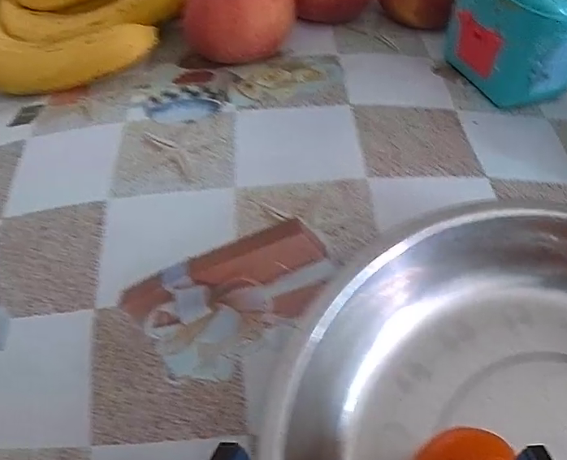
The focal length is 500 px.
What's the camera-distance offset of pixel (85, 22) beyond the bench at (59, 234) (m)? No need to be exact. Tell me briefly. Looks like 0.08 m.
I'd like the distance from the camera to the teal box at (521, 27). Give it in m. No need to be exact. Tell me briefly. Roughly 0.25 m.
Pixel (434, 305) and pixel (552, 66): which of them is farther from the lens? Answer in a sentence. Pixel (552, 66) is further.
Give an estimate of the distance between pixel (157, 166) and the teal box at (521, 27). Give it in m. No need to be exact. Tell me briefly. About 0.22 m, straight-line.
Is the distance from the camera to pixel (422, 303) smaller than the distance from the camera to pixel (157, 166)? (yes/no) Yes
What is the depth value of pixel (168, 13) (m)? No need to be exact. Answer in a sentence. It's 0.33 m away.
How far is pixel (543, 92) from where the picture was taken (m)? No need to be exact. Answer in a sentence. It's about 0.29 m away.
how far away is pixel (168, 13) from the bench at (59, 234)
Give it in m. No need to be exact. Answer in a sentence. The distance is about 0.19 m.
